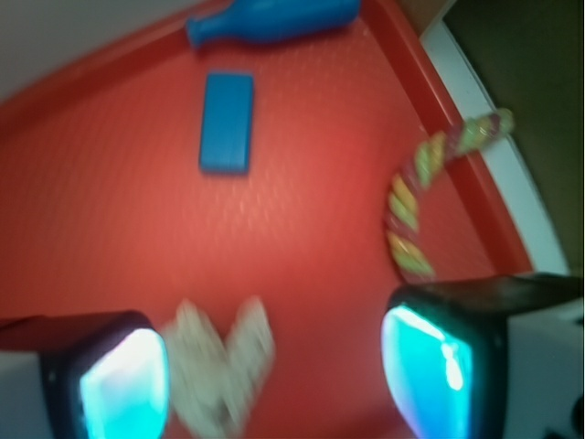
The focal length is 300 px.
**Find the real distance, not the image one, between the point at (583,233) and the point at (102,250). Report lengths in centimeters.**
Roughly 32.6 cm.

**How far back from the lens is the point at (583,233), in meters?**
Roughly 0.189 m.

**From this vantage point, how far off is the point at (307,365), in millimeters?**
Roughly 189 mm.

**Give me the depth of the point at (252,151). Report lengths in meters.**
Roughly 0.196 m.

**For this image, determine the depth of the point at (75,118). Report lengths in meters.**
Roughly 0.191 m.

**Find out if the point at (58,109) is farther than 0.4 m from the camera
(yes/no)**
No.

